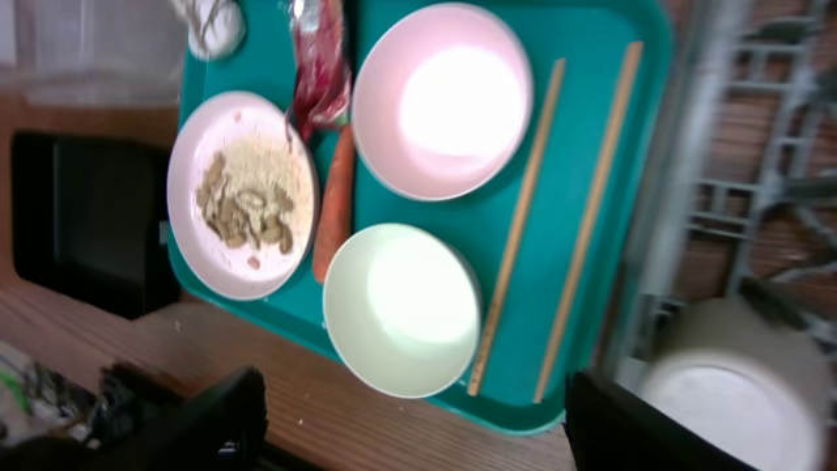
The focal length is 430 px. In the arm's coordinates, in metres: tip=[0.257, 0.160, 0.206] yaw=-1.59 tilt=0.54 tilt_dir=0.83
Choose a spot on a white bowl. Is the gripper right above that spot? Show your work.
White bowl: at (402, 292)
Going straight down, the gripper lands at: (544, 261)
Gap right in the picture ≈ -0.105 m
Gap up in the picture ≈ -0.030 m
Picture right, in the arm's axes = (cos(yaw), sin(yaw)) = (cos(-1.59), sin(-1.59)) = (-0.019, -1.000)
Picture up, in the arm's axes = (-sin(yaw), cos(yaw)) = (1.000, -0.019)
Move = gap right × picture right + gap up × picture up = -0.105 × (-0.019, -1.000) + (-0.030) × (1.000, -0.019) = (-0.028, 0.106) m
Goal = tip + move = (0.257, 0.160) + (-0.028, 0.106) = (0.229, 0.266) m
Distance to move = √((-0.028)² + 0.106²) = 0.110 m
Lined up (within 0.02 m)? 0.110 ≥ 0.02, so no
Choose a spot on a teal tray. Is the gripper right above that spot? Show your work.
Teal tray: at (580, 30)
Going straight down, the gripper lands at: (544, 261)
Gap right in the picture ≈ 0.018 m
Gap up in the picture ≈ 0.147 m
Picture right, in the arm's axes = (cos(yaw), sin(yaw)) = (cos(-1.59), sin(-1.59)) = (-0.019, -1.000)
Picture up, in the arm's axes = (-sin(yaw), cos(yaw)) = (1.000, -0.019)
Move = gap right × picture right + gap up × picture up = 0.018 × (-0.019, -1.000) + 0.147 × (1.000, -0.019) = (0.147, -0.021) m
Goal = tip + move = (0.257, 0.160) + (0.147, -0.021) = (0.404, 0.139) m
Distance to move = √(0.147² + (-0.021)²) = 0.148 m
Lined up (within 0.02 m)? 0.148 ≥ 0.02, so no
